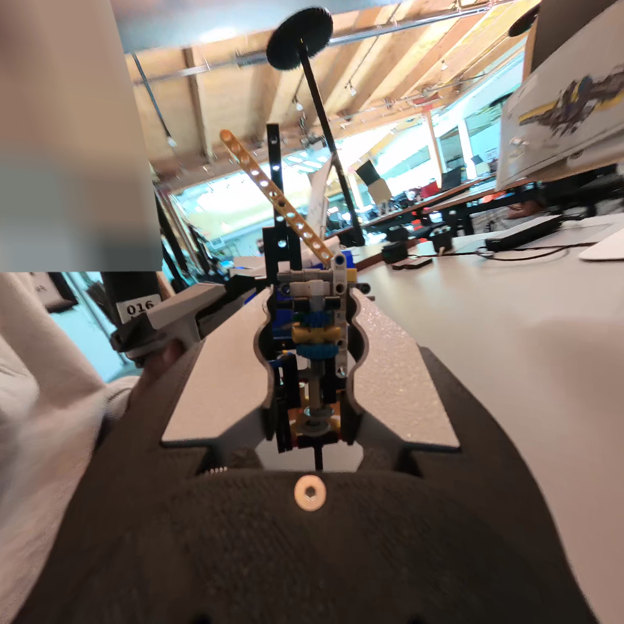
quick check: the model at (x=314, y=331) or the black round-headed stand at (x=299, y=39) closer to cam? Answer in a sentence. Between the model at (x=314, y=331) and the black round-headed stand at (x=299, y=39), the one closer to the camera is the model.
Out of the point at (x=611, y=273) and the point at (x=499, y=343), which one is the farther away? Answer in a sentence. As for the point at (x=611, y=273) and the point at (x=499, y=343), the farther away is the point at (x=611, y=273).
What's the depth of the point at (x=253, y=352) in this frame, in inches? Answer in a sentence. The photo places the point at (x=253, y=352) at a depth of 3.5 inches.
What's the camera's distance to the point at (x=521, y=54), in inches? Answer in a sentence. The point at (x=521, y=54) lies at roughly 194.3 inches from the camera.
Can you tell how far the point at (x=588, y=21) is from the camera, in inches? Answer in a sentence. Looking through the camera, the point at (x=588, y=21) is about 11.5 inches away.
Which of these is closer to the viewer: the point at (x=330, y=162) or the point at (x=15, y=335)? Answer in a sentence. Depth-wise, of the point at (x=330, y=162) and the point at (x=15, y=335), the nearer is the point at (x=15, y=335).
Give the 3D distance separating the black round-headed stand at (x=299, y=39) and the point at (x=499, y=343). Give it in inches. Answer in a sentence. The direct distance between the black round-headed stand at (x=299, y=39) and the point at (x=499, y=343) works out to 78.0 inches.
